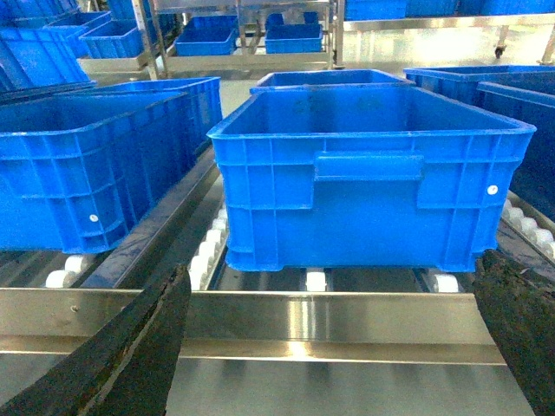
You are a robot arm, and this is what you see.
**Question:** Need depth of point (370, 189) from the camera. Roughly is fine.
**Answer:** approx. 35 cm

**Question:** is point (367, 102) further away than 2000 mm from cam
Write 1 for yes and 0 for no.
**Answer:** 0

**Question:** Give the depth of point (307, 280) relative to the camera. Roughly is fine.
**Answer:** approx. 41 cm

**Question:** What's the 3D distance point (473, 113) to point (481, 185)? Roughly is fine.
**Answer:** approx. 12 cm

